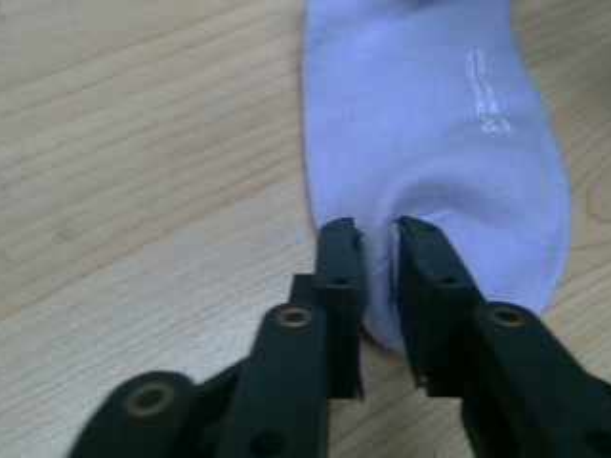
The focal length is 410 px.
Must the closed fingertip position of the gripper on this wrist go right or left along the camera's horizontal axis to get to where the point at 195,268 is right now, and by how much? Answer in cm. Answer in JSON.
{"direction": "left", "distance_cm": 4.8}

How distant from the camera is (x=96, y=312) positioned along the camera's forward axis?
0.112 metres

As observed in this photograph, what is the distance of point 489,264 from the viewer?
96 millimetres

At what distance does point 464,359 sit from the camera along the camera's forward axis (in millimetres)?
71

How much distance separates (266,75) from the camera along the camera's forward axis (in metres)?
0.143

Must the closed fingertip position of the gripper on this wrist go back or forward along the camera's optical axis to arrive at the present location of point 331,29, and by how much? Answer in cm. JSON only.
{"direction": "forward", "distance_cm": 2.2}

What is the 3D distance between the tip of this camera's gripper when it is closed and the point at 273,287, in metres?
0.028

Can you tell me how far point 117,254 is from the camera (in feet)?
0.387

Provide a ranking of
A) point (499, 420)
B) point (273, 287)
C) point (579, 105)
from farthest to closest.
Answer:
point (579, 105) > point (273, 287) > point (499, 420)

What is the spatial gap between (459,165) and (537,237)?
0.086 feet

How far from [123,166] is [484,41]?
123 millimetres

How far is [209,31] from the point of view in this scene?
0.494 ft

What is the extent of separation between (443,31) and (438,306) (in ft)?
0.339

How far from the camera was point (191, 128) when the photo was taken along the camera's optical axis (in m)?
0.134

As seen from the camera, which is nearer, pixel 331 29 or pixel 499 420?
pixel 499 420

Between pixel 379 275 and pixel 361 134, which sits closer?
pixel 379 275

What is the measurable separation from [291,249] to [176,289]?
1.29 inches

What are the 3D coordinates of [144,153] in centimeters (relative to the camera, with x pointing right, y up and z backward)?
(-4.9, 2.3, -13.0)

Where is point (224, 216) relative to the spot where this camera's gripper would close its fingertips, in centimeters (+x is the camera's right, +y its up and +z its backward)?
(-4.1, 1.0, -1.1)

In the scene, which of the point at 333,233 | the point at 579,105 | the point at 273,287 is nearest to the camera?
the point at 333,233

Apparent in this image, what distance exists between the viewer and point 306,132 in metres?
0.122

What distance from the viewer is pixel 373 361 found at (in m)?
0.102

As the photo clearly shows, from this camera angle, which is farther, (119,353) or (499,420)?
(119,353)

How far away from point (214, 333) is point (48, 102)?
0.095m

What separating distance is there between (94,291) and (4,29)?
0.105 metres

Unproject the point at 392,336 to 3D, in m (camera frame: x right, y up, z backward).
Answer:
(0.019, -0.024, -0.091)

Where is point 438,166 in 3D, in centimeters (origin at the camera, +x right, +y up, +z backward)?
(3.3, 1.5, -10.0)
